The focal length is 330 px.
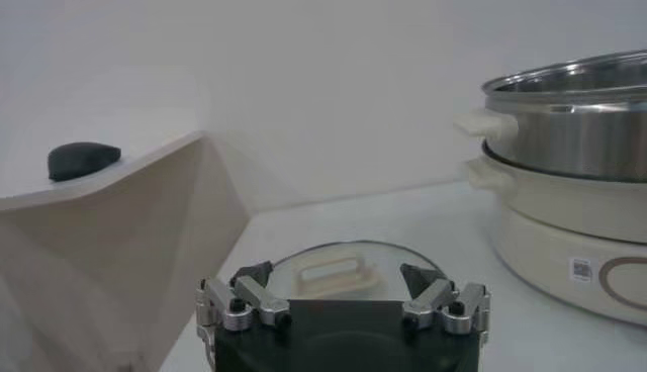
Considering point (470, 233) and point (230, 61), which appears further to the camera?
point (230, 61)

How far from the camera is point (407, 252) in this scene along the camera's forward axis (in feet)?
1.626

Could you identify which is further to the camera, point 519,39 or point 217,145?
point 217,145

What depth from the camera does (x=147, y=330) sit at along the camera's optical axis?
0.927 meters

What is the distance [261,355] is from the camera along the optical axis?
0.126 meters

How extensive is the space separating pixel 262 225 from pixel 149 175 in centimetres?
29.3

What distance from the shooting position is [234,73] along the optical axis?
0.651 meters

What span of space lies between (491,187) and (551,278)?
0.111 meters

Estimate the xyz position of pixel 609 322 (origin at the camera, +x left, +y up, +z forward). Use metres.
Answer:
(-0.275, -0.131, 0.319)

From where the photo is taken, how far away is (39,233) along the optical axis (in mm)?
829

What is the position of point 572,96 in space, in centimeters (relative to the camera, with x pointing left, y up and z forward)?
(-20.4, 7.5, 27.1)

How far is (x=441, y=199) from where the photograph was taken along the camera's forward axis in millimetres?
628

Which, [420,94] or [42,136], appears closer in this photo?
[420,94]

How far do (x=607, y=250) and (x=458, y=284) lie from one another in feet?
0.525

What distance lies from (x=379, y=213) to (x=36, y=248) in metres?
0.880

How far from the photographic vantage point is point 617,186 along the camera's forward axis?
267 millimetres

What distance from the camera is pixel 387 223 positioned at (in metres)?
0.586
